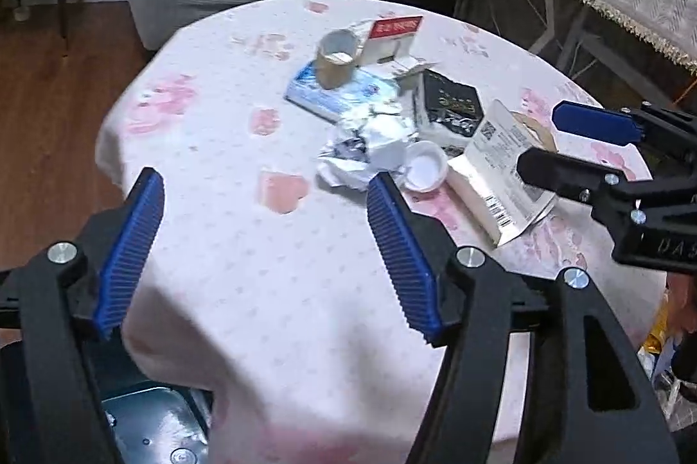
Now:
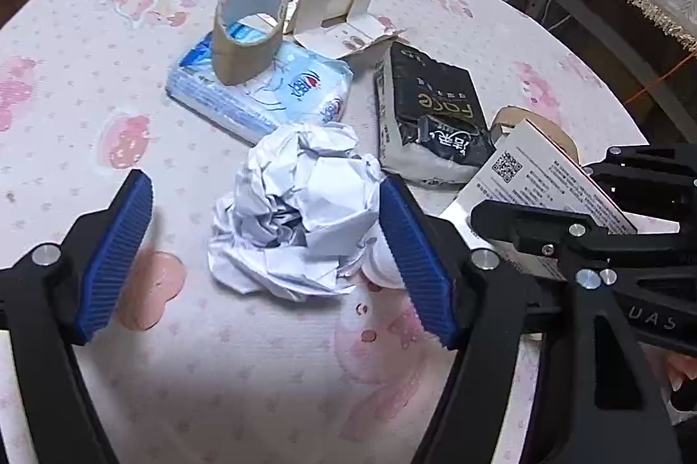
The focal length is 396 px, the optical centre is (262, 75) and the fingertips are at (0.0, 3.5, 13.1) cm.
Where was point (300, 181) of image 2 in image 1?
[367, 125]
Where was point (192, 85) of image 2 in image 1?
[303, 91]
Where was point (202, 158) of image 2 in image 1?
[312, 132]
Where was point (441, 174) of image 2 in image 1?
[453, 142]
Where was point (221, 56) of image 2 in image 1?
[323, 71]
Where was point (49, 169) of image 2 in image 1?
[218, 135]
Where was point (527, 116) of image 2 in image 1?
[510, 110]
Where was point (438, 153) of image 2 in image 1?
[451, 129]
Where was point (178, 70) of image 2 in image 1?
[294, 82]
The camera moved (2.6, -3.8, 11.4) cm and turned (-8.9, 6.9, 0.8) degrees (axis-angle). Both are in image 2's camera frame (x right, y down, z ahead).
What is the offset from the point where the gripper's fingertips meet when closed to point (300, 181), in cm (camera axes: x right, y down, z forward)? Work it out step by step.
Same point in image 1: (367, 125)
Lens distortion: small
With the camera's turn undone = (367, 125) rotated by (8.9, -6.9, -0.8) degrees = (317, 62)
Parallax in y = 62 - 181 = -119 px
Pixels from centre = 62 - 75 = -13 px
Depth = (focal length · move down - pixels from centre · move ahead) / parallax = (396 · (-3.8) - (-13) · 11.4) / (-119) = (-1504.8 - (-148.2)) / (-119) = -1356.6 / (-119) = 11.4 cm
Right of the camera = (x - centre x) · depth / focal length = (300 - 262) · 11.4 / 396 = 1.1 cm
Down from the camera = (y - centre y) · depth / focal length = (181 - 75) · 11.4 / 396 = 3.1 cm
Offset = (right, down, depth) - fingertips = (1.1, 3.1, 11.4) - (0.0, 3.5, 13.1) = (1.1, -0.4, -1.7) cm
Between the fingers? yes
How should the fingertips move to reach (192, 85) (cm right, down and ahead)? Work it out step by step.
Same point in image 1: (303, 91)
Lens distortion: small
With the camera's turn undone = (303, 91) rotated by (8.9, -6.9, -0.8) degrees = (255, 29)
Parallax in x = 255 - 192 = 63 px
Pixels from centre = 255 - 262 = -7 px
Depth = (focal length · move right - pixels from centre · move ahead) / parallax = (396 · 2.6 - (-7) · 11.4) / 63 = (1029.6 - (-79.8)) / 63 = 1109.4 / 63 = 17.6 cm
Right of the camera = (x - centre x) · depth / focal length = (192 - 262) · 17.6 / 396 = -3.1 cm
Down from the camera = (y - centre y) · depth / focal length = (85 - 75) · 17.6 / 396 = 0.4 cm
Offset = (right, down, depth) - fingertips = (-3.1, 0.4, 17.6) - (0.0, 3.5, 13.1) = (-3.1, -3.1, 4.5) cm
Between the fingers? no
